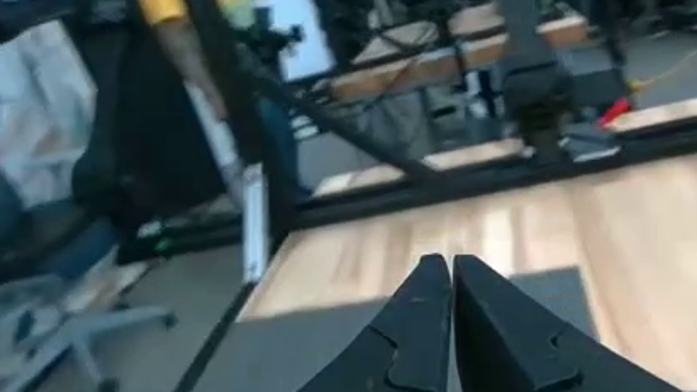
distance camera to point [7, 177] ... 2.4 m
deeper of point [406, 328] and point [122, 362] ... point [122, 362]
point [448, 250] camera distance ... 0.6 m
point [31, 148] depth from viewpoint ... 2.7 m
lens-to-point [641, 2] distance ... 3.9 m
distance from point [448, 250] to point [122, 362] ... 2.0 m
